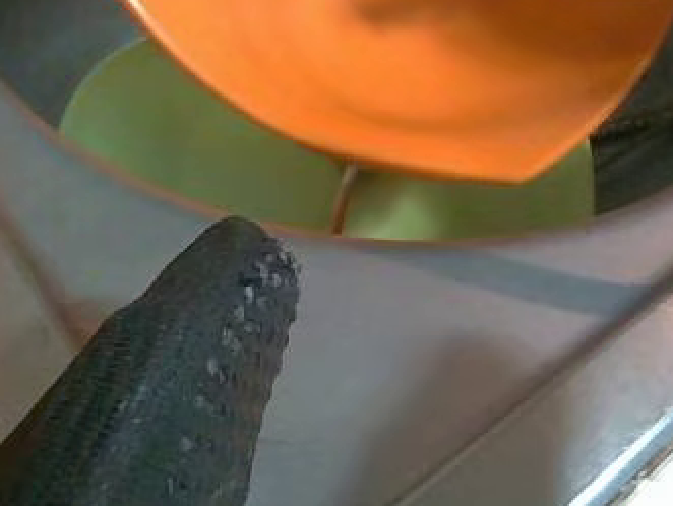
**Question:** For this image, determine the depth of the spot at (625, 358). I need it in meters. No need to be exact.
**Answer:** Approx. 0.14m.

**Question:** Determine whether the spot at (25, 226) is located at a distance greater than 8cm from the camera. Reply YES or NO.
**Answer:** YES.

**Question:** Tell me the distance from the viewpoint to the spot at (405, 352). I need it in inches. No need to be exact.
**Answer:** Approx. 6in.

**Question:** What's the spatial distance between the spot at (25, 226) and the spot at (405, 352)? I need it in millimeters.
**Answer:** Approx. 73mm.

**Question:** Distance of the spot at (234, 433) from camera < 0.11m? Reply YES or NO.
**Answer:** YES.

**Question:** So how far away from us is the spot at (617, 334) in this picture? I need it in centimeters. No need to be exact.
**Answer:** Approx. 14cm.

